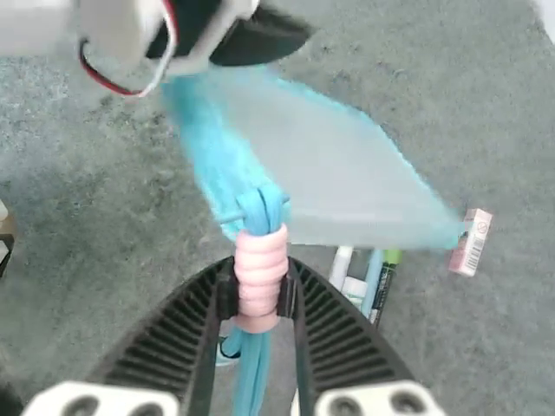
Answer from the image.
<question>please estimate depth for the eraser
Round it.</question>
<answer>0.36 m or so.</answer>
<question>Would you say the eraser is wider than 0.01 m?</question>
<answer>Yep.</answer>
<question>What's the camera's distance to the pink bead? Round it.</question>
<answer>0.12 m from the camera.</answer>
